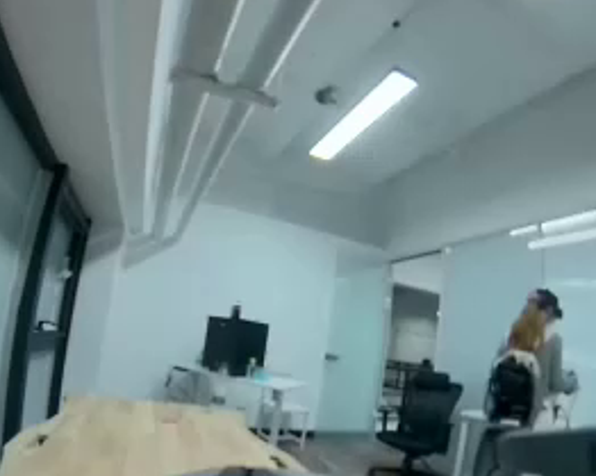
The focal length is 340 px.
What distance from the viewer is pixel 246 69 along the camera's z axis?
1.24m

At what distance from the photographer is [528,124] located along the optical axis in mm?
3273

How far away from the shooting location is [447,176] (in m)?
4.19

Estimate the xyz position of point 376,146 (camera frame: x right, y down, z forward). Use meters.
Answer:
(0.946, -1.100, 4.185)

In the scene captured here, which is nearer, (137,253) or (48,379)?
(48,379)

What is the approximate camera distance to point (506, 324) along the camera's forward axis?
304.0 centimetres

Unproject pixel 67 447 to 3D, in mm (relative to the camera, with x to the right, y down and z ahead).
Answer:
(-566, 508, 626)

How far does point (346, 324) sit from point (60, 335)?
3.31 metres

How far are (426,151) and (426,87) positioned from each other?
111.1cm

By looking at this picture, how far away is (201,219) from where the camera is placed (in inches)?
151.40

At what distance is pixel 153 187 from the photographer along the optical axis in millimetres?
2363

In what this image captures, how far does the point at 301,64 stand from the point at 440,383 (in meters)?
3.22

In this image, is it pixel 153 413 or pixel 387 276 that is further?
pixel 387 276

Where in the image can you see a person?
(524, 370)

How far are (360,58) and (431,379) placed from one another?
3032mm

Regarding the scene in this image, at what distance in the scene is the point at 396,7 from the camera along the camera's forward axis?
2427mm

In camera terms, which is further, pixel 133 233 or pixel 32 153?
pixel 133 233

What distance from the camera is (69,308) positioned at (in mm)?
2051
